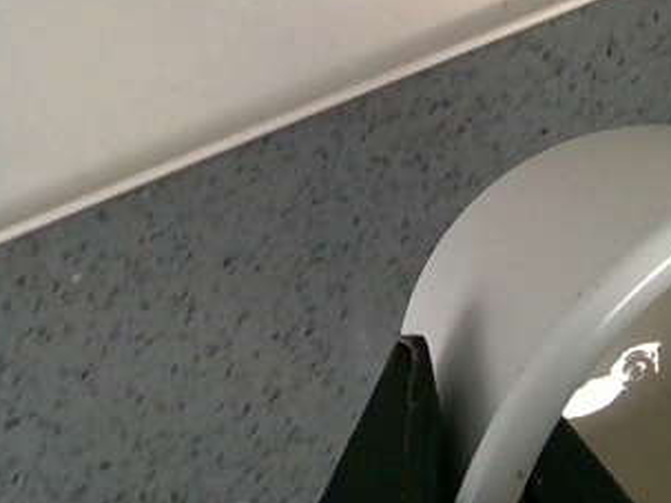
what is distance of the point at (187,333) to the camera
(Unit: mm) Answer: about 239 mm
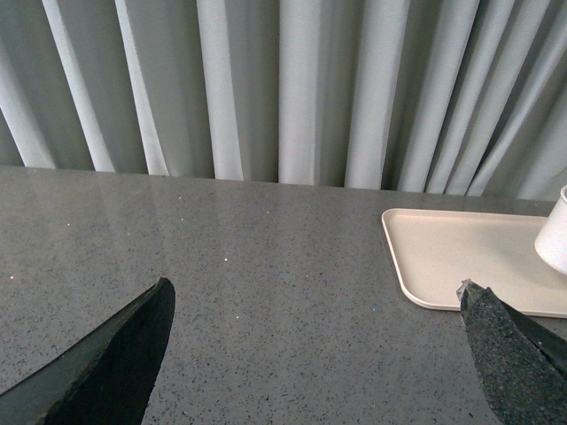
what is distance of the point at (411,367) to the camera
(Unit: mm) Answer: about 349 mm
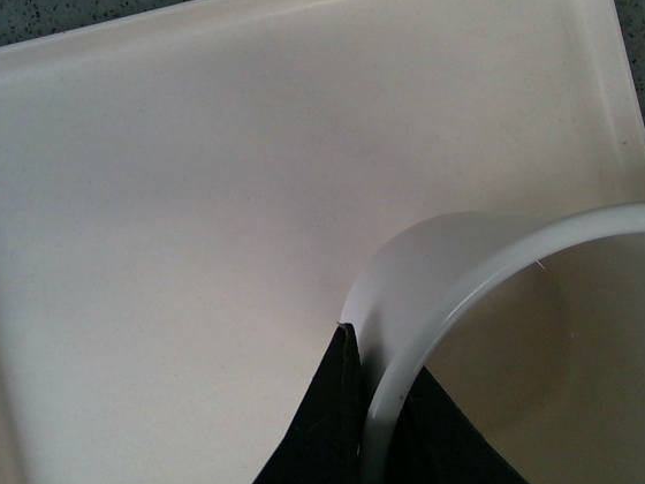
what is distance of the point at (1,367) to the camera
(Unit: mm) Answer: about 193 mm
